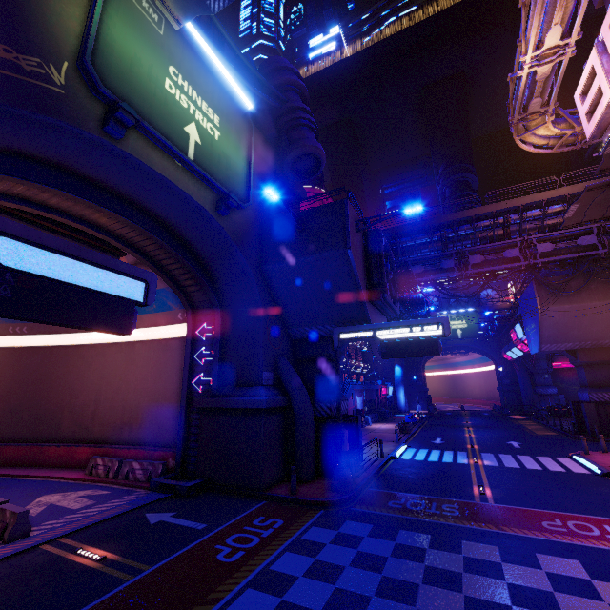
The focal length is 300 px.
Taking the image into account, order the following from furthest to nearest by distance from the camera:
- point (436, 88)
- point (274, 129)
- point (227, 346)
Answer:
1. point (436, 88)
2. point (274, 129)
3. point (227, 346)

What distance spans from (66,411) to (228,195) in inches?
722

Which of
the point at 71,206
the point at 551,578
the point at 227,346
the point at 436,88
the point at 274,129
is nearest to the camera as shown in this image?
the point at 551,578

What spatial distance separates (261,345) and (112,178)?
9.39 meters

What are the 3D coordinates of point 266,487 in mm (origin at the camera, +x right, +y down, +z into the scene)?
(-1729, 8177, 13664)

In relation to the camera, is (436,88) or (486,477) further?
(436,88)

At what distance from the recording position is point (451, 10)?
6225 centimetres

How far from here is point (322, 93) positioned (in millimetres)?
72812

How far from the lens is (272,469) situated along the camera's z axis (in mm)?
14242

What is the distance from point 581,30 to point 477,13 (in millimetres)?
18724

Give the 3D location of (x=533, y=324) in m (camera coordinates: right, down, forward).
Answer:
(22.06, 1.89, 29.47)

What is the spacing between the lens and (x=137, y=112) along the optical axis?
981 cm

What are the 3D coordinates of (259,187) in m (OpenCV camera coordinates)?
(-2.59, -6.74, 17.47)

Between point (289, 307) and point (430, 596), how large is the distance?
1278 centimetres

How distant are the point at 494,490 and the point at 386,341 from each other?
809 centimetres

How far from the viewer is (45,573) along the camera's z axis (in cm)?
793

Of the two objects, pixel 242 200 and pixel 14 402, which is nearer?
pixel 242 200

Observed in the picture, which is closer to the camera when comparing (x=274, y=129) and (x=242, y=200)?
(x=242, y=200)

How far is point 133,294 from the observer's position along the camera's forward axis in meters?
7.31

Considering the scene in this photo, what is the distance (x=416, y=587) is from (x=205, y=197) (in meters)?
14.5

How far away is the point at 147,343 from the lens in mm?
19719

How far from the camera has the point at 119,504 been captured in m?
12.7

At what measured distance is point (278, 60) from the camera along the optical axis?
1983 centimetres
